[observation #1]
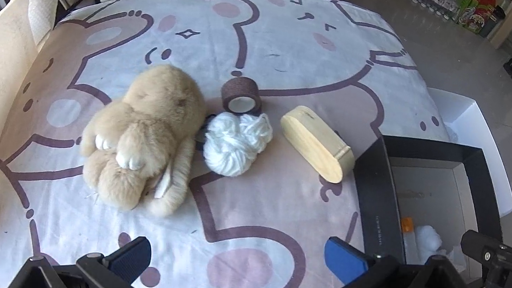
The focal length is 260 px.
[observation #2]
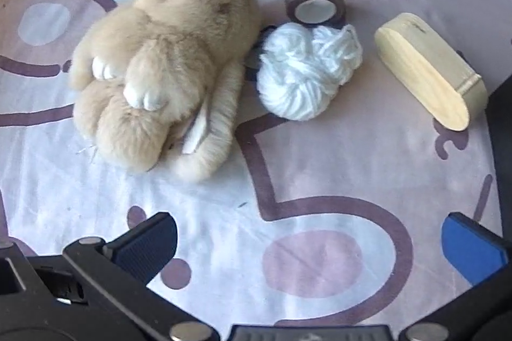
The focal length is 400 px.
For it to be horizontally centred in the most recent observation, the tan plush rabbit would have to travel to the right.
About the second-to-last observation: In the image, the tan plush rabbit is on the left.
